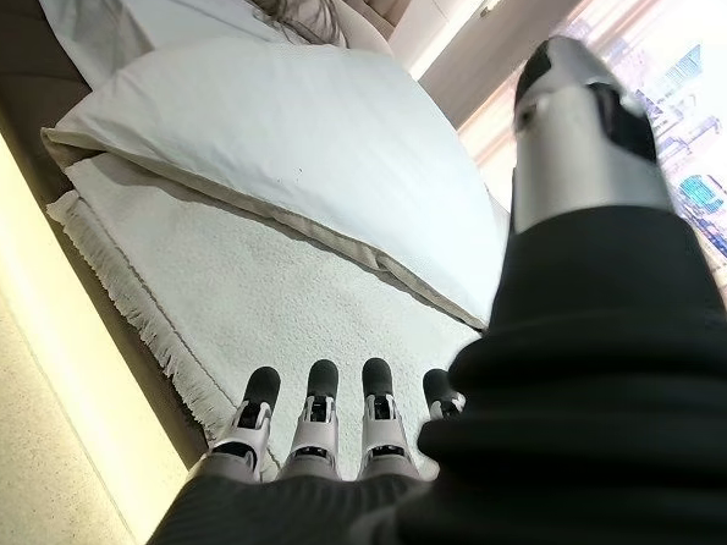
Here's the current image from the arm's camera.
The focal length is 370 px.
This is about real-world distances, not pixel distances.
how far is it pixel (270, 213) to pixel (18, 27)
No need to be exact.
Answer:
About 0.68 meters apart.
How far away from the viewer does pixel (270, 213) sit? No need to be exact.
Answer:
Somewhere near 0.55 meters.
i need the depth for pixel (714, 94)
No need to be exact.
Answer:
The depth is 2.64 meters.
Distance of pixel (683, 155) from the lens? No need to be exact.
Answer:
I'd say 2.81 meters.
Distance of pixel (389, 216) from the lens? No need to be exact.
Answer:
It's roughly 0.63 meters from the lens.
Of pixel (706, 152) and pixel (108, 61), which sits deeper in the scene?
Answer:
Pixel (706, 152), I'd say.
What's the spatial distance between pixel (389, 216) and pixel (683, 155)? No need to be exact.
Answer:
The distance is about 3.19 meters.
